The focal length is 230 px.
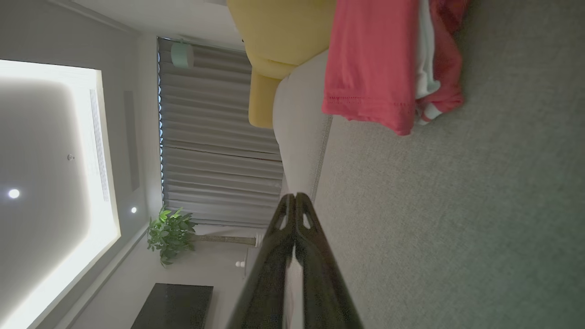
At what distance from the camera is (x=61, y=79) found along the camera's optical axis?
6.496ft

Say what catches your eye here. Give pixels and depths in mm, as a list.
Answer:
- leafy potted plant [171, 233]: 3223 mm
- ceiling [46, 137]: 1912 mm

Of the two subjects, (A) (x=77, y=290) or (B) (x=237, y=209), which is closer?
(A) (x=77, y=290)

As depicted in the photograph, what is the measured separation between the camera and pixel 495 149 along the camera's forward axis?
112 millimetres

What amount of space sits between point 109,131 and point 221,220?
217.7 cm

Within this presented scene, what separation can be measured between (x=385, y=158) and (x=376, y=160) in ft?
0.043

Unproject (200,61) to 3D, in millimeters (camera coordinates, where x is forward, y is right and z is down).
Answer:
(3191, -1325, -1735)

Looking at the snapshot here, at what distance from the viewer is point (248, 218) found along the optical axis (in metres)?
4.200

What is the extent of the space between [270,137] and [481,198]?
3.666 m

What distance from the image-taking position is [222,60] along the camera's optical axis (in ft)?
10.527

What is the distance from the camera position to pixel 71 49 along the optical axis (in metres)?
2.014

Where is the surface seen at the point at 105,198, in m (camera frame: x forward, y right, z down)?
(2.711, -2.308, 0.200)

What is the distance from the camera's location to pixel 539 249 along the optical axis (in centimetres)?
9.1

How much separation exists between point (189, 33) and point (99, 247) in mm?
2774

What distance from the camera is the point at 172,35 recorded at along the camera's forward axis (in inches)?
110.11

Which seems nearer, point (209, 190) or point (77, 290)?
point (77, 290)

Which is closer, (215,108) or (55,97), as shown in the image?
(55,97)

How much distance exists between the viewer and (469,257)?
0.120m
